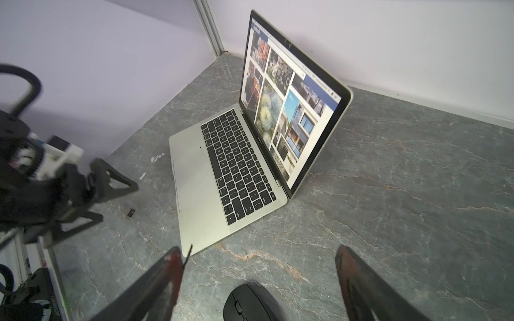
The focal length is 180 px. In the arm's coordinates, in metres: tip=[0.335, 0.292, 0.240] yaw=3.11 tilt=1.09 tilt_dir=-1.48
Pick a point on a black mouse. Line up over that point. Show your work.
Black mouse: pixel (243, 308)
Spot straight below the gripper: (292, 280)
Error right in the picture ~ -0.069 m
Error up in the picture ~ -0.031 m
Picture right, in the arm's axes = (cos(yaw), sin(yaw)) = (cos(3.11), sin(3.11)) = (-1.000, 0.032)
Picture up, in the arm's axes = (-sin(yaw), cos(yaw)) = (-0.032, -1.000)
Move = error right * picture right + error up * picture up = -0.069 * (-1.000, 0.032) + (-0.031) * (-0.032, -1.000) = (0.070, 0.029) m
Goal = tip + move = (0.335, 0.292) + (0.070, 0.029) = (0.405, 0.321) m
Distance to move = sqrt(0.070**2 + 0.029**2) = 0.076 m
Lined up before moving (within 0.02 m)? 0.076 >= 0.02, so no
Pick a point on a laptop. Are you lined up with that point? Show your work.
Laptop: pixel (243, 157)
Spot straight below the gripper: (292, 280)
Error right in the picture ~ -0.088 m
Error up in the picture ~ 0.219 m
Picture right, in the arm's axes = (cos(yaw), sin(yaw)) = (cos(3.11), sin(3.11)) = (-1.000, 0.032)
Picture up, in the arm's axes = (-sin(yaw), cos(yaw)) = (-0.032, -1.000)
Move = error right * picture right + error up * picture up = -0.088 * (-1.000, 0.032) + 0.219 * (-0.032, -1.000) = (0.081, -0.222) m
Goal = tip + move = (0.335, 0.292) + (0.081, -0.222) = (0.416, 0.070) m
Distance to move = sqrt(0.081**2 + (-0.222)**2) = 0.236 m
Lined up (within 0.02 m)? 0.236 >= 0.02, so no
